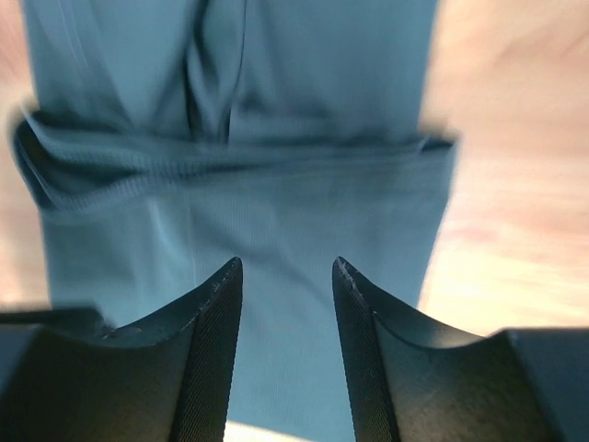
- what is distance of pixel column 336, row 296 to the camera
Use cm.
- Around 14 cm.
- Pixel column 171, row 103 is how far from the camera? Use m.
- Around 0.17 m.
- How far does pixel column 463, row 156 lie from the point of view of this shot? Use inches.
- Around 6 in.
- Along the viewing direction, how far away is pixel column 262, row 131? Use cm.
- Around 18 cm.
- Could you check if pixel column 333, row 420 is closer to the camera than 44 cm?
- Yes.
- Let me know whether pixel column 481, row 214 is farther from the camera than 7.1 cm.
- Yes.
